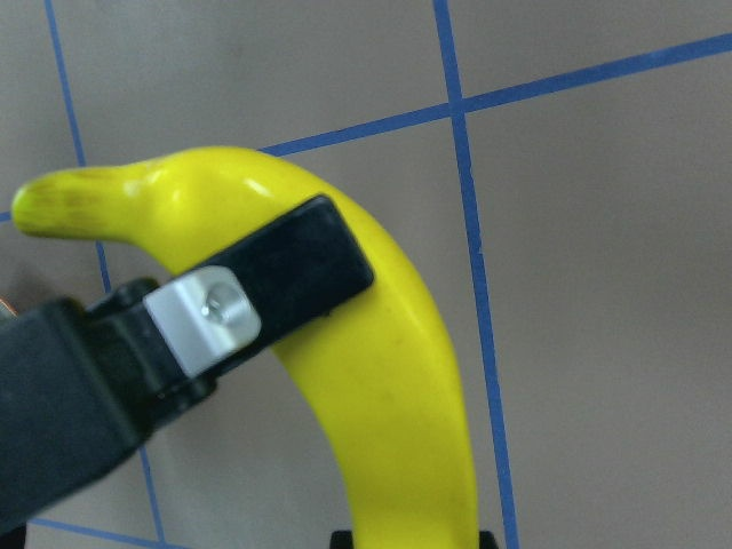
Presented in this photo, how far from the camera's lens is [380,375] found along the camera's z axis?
4.81 inches

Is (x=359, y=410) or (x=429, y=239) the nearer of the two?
(x=359, y=410)

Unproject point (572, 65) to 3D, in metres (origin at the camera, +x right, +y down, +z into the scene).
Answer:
(0.132, -0.133, 0.338)

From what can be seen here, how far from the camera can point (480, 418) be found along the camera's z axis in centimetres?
40.6

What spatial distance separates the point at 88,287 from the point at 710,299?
0.579m

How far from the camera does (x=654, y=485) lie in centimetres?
35.9

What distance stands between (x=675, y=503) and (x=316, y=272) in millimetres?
359

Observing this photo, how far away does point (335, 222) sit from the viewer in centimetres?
11.8

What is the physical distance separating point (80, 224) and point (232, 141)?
1.140ft

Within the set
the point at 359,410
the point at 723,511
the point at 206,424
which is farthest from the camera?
the point at 206,424

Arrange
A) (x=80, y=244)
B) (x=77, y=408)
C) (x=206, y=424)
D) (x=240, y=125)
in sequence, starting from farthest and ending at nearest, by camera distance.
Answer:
(x=80, y=244) > (x=206, y=424) > (x=240, y=125) > (x=77, y=408)

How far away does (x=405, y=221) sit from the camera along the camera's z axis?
406mm

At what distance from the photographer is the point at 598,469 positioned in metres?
0.373

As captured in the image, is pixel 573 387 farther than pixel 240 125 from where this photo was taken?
No

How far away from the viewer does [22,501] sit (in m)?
0.101

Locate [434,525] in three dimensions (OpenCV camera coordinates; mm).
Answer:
(17, 62, 129)

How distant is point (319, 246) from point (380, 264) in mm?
15

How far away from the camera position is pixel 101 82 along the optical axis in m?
0.520

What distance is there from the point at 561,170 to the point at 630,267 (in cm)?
7.7

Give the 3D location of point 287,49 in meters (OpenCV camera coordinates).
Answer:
(-0.063, -0.180, 0.425)

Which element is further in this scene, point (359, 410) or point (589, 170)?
point (589, 170)

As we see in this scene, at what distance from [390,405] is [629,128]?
0.945 feet

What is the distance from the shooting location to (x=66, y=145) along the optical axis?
1.828 feet
